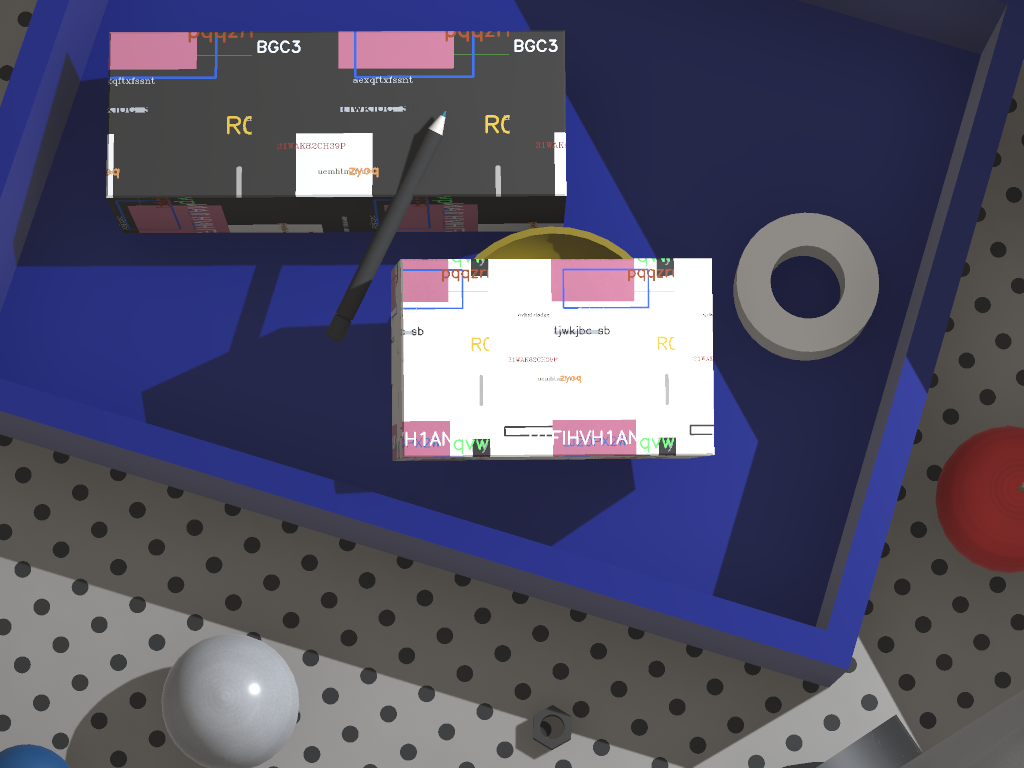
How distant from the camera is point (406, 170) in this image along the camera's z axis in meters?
1.31

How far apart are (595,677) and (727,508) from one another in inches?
3.61

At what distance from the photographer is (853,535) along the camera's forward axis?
50.32 inches

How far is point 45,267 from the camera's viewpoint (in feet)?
4.49

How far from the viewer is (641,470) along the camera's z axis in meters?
1.35

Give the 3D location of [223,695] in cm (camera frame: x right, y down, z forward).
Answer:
(-11.7, 12.6, 127.9)

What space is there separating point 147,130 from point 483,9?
0.557 ft

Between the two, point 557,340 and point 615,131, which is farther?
point 615,131

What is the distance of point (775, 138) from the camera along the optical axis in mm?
1381

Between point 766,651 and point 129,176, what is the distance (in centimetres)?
32.8

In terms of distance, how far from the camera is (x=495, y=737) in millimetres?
1333

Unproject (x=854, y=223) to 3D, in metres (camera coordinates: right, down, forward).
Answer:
(0.149, -0.070, 1.373)

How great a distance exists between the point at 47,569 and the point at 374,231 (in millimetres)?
202

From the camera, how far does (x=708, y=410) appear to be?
4.149 ft

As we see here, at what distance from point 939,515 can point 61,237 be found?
396 millimetres

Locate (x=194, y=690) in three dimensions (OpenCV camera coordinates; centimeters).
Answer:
(-12.9, 12.5, 128.3)

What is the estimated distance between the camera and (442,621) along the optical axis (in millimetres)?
1342

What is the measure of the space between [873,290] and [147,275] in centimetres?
31.3

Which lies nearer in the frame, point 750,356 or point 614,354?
point 614,354

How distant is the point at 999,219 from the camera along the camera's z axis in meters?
1.38

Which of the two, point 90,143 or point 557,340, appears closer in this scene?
point 557,340
